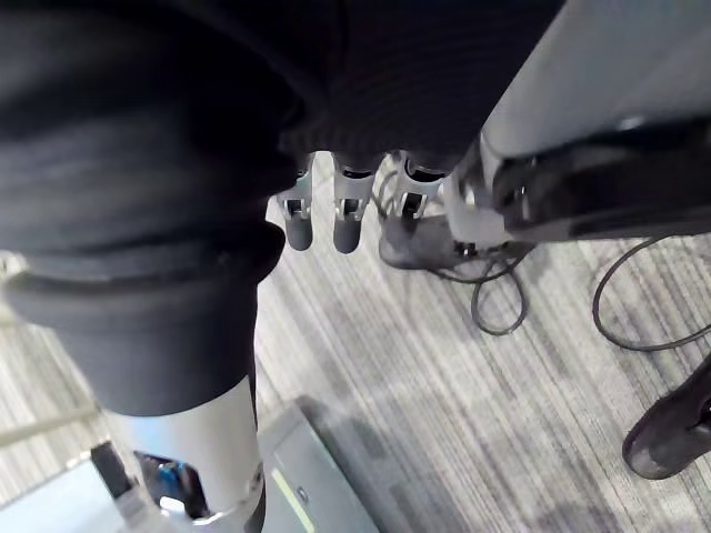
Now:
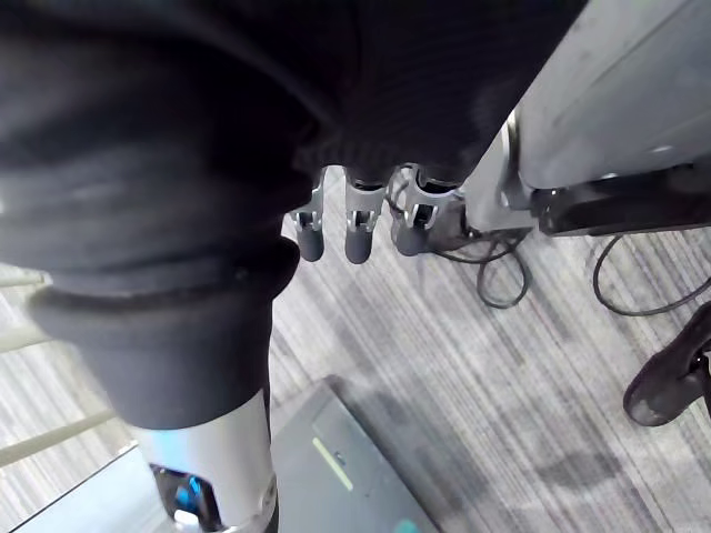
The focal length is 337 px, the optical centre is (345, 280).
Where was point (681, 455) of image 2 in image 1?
[685, 514]
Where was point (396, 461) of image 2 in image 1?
[367, 499]
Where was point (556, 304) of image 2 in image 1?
[553, 335]
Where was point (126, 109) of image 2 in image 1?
on the gripper
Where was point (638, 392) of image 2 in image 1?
[639, 440]
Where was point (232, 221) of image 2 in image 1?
on the gripper
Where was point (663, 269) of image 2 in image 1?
[673, 303]
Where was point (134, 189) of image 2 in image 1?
on the gripper
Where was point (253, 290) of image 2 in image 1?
on the gripper
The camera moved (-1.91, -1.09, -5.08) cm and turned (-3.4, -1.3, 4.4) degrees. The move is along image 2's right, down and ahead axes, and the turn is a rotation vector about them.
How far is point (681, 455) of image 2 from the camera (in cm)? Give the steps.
Same point in image 1: (685, 514)
Lens distortion: too large to triangulate
Depth: about 48.5 cm
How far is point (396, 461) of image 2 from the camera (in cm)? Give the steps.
Same point in image 1: (367, 499)
Lens distortion: small
Without the rotation = (367, 499) rotated by (3.4, 1.3, -4.4) degrees = (389, 470)
Shift in y = 470 - 461 = 9 px, too small to triangulate
Depth: about 64.0 cm
